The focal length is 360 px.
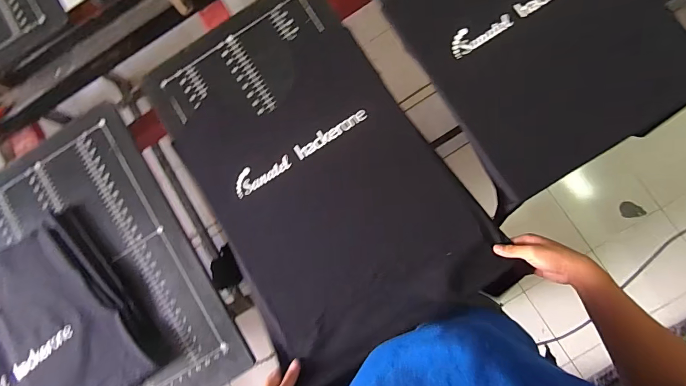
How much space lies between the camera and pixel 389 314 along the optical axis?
61.7 centimetres

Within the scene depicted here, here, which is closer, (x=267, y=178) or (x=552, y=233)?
(x=267, y=178)

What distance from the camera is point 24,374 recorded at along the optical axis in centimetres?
70.2

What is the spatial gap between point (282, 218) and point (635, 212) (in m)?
1.536

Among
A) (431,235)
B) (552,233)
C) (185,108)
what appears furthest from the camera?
(552,233)

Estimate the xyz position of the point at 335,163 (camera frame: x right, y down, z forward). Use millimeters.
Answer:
(-14, -56, 682)

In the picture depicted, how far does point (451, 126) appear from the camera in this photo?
2.189 feet

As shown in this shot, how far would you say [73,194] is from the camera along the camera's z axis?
72.1 cm

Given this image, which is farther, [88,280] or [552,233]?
[552,233]

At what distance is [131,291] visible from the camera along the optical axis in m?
0.685

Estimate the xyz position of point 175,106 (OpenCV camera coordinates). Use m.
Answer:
(-0.335, -0.172, 0.715)

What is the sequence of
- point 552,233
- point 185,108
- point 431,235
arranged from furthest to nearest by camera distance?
point 552,233 → point 185,108 → point 431,235

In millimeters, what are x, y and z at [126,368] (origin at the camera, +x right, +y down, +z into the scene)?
(-410, 333, 661)

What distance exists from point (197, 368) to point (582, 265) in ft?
2.235

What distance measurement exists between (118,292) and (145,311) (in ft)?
0.216

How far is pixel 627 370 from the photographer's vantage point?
47.6cm

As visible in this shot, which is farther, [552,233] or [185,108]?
[552,233]

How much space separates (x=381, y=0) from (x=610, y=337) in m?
0.691

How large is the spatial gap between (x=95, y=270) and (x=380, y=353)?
571 mm

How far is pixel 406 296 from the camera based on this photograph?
618 millimetres

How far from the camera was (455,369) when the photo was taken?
381 millimetres

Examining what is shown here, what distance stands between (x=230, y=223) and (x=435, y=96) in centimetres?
44.5

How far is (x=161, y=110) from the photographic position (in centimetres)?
71.8
